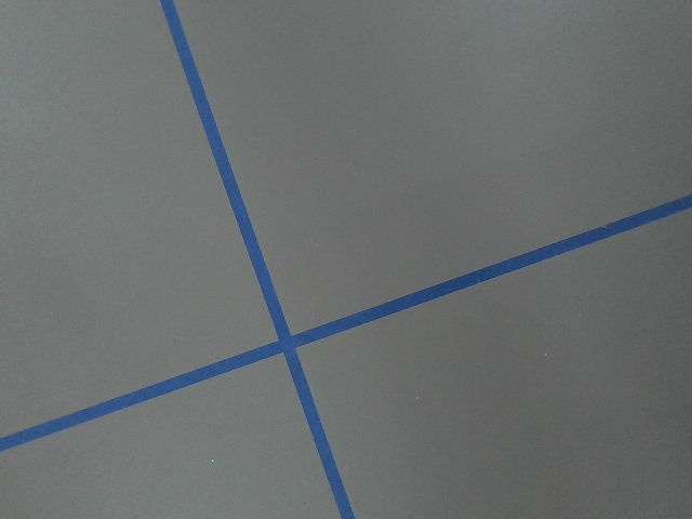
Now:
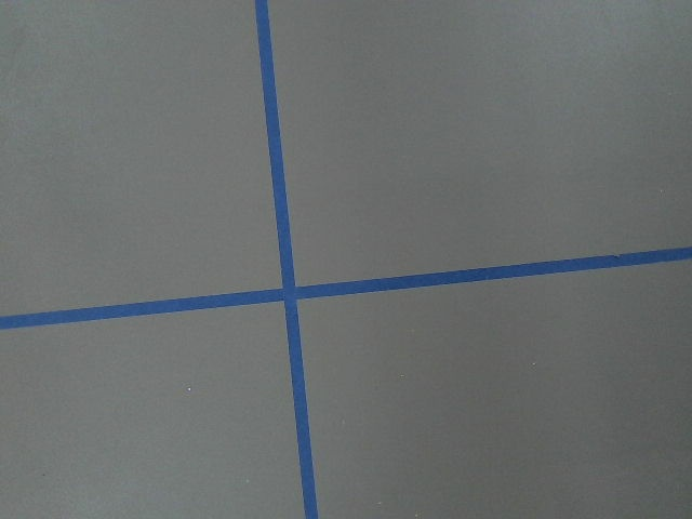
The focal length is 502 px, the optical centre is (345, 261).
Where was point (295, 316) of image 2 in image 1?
[298, 364]
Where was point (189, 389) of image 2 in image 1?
[212, 461]
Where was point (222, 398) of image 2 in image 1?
[246, 462]
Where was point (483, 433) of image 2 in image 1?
[512, 434]
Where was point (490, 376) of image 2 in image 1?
[505, 377]
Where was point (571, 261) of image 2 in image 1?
[559, 243]
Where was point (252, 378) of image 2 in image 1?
[271, 436]
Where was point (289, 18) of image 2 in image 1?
[219, 71]
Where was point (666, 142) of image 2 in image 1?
[627, 100]
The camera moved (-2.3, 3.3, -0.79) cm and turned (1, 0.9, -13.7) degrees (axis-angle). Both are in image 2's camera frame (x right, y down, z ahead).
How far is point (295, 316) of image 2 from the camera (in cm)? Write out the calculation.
Match in image 1: (298, 364)
Lens distortion: small
With the camera's turn undone = (298, 364) rotated by (-1, -0.9, 13.7) degrees = (266, 358)
Shift in y = 358 − 316 = 42 px
Pixels from centre = 358 − 261 = 97 px
Depth = (focal length × move down − pixels from centre × move ahead) / shift = (502 × 3.3 − 97 × (-0.79)) / 42 = (1656.6 − (-76.63)) / 42 = 1733.23 / 42 = 41.3 cm
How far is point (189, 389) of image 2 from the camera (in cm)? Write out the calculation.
Match in image 1: (212, 461)
Lens distortion: small
With the camera's turn undone = (212, 461) rotated by (-1, -0.9, 13.7) degrees = (157, 433)
Shift in y = 433 − 389 = 44 px
Pixels from centre = 433 − 261 = 172 px
Depth = (focal length × move down − pixels from centre × move ahead) / shift = (502 × 3.3 − 172 × (-0.79)) / 44 = (1656.6 − (-135.88)) / 44 = 1792.48 / 44 = 40.7 cm
